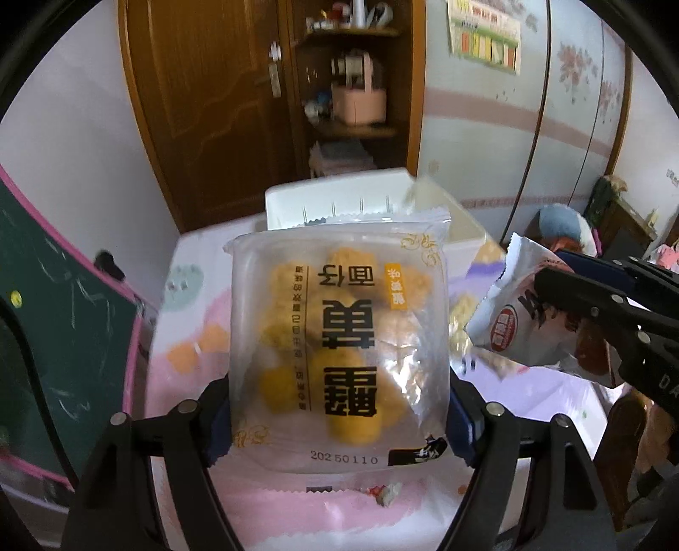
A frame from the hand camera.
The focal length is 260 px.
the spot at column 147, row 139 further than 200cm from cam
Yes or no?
no
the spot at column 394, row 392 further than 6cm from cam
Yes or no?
yes
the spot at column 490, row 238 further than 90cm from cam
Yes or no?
no
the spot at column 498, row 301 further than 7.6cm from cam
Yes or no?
yes
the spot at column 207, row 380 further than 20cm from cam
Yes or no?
yes
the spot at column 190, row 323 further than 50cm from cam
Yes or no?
no
